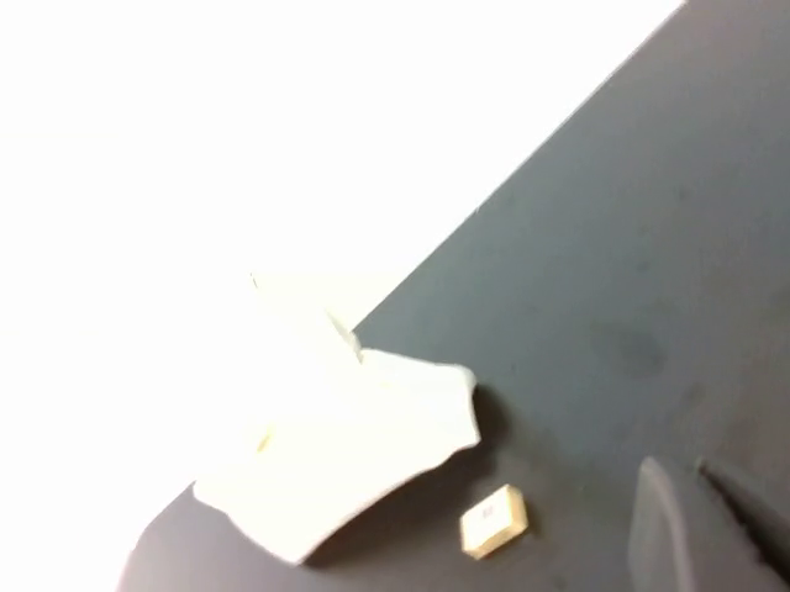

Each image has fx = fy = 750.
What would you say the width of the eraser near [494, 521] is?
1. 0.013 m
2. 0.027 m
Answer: 2
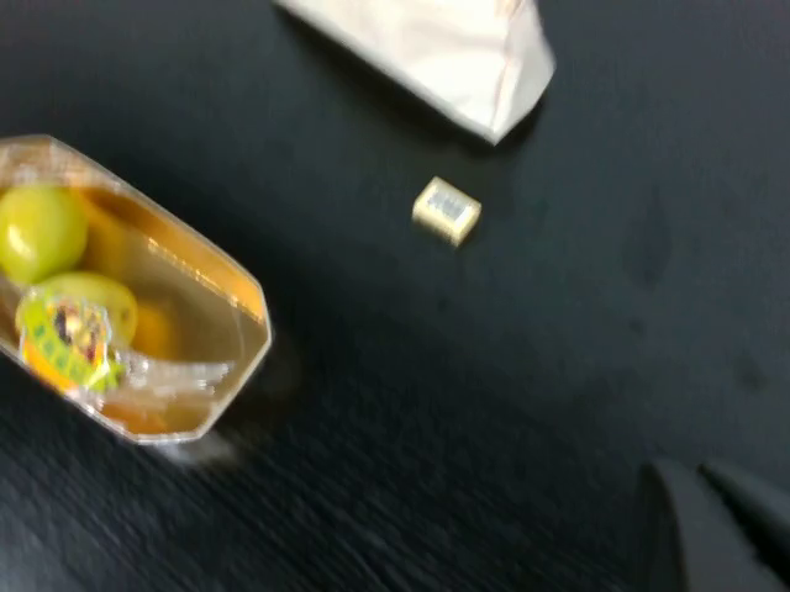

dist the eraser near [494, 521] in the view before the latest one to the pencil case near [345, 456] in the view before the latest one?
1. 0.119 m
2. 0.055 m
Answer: 1
